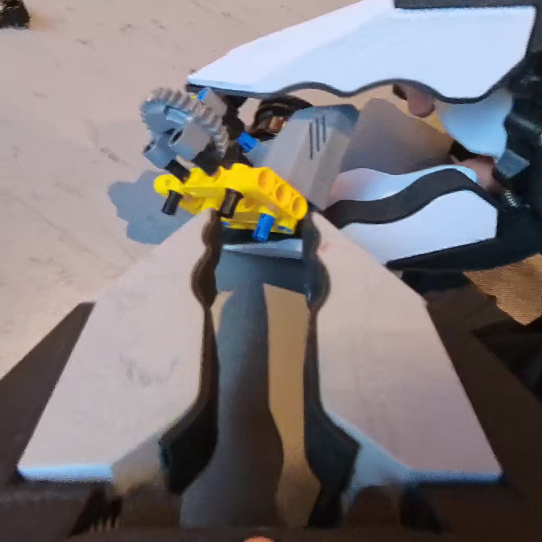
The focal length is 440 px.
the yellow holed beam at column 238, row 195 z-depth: 0.131 metres
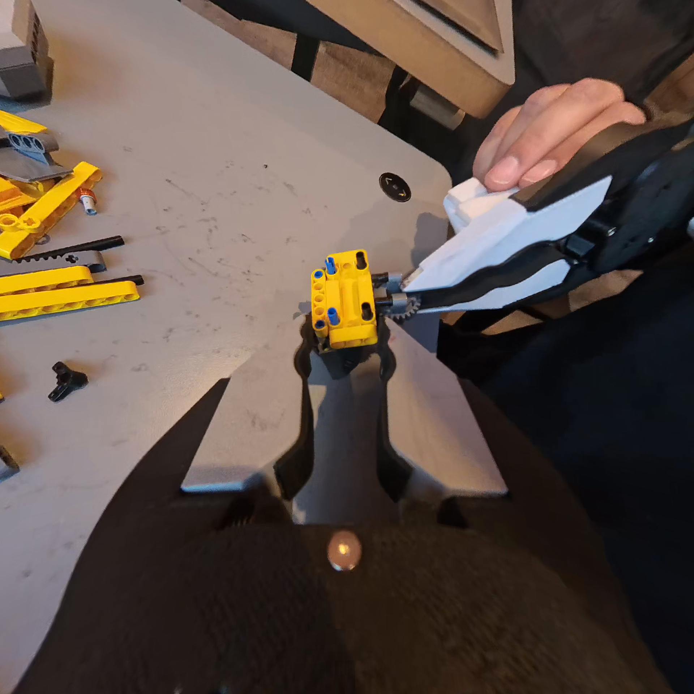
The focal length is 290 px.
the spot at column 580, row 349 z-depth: 0.198 metres
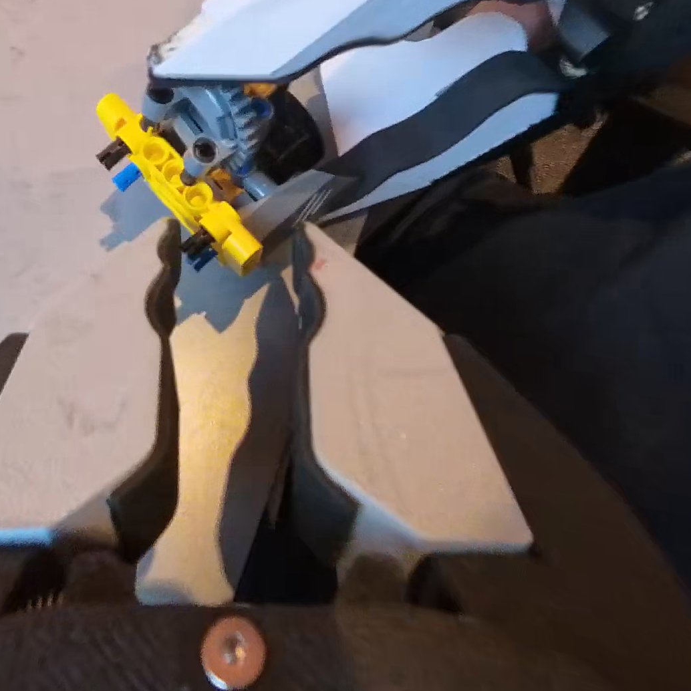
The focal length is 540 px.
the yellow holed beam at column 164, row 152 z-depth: 0.124 metres
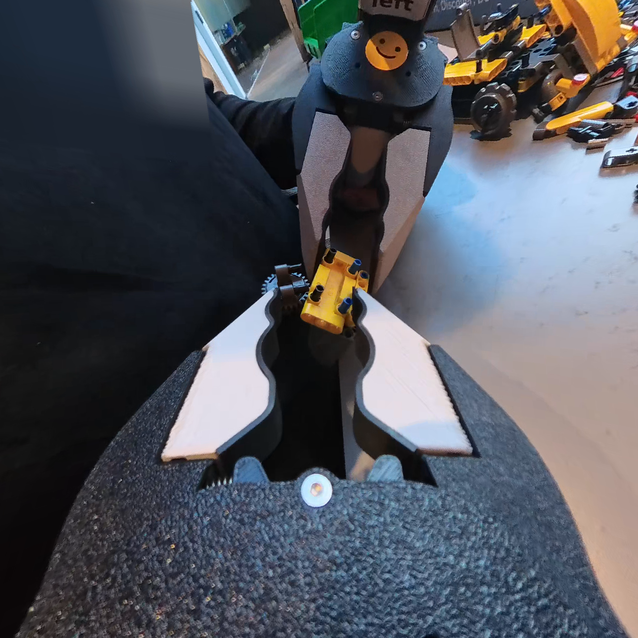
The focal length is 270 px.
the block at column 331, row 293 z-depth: 0.149 metres
